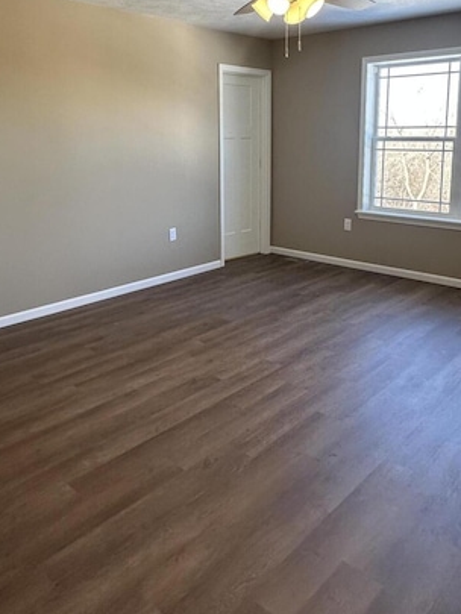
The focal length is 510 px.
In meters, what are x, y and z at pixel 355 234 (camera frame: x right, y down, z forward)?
(1.35, -0.83, 5.35)

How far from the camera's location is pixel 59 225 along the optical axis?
4.14m

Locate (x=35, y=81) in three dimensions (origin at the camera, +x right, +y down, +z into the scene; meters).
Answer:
(-1.50, -1.76, 3.68)

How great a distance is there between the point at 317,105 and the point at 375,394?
3535 millimetres

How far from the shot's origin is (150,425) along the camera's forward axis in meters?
2.69

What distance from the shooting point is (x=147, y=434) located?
2.62 m

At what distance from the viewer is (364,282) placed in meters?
4.95

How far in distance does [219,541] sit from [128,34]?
12.9 feet

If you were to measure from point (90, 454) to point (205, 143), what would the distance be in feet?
11.5

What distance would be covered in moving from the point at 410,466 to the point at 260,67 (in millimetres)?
4527

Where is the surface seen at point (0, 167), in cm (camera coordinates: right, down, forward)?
(-171, -107, 369)

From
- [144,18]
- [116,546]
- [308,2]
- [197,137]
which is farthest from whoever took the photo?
[197,137]

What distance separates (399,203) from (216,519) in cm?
391

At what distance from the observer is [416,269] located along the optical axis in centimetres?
500

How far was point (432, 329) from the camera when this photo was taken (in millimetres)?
3790

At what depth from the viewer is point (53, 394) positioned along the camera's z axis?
9.86 feet

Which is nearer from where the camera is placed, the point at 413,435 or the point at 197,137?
the point at 413,435

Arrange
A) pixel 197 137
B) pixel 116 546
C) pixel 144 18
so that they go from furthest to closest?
pixel 197 137, pixel 144 18, pixel 116 546

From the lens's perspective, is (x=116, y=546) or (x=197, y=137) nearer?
(x=116, y=546)

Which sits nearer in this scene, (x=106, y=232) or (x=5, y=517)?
(x=5, y=517)

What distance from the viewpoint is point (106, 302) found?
455 cm

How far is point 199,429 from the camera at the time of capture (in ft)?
8.67

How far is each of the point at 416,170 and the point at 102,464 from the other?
3964 mm
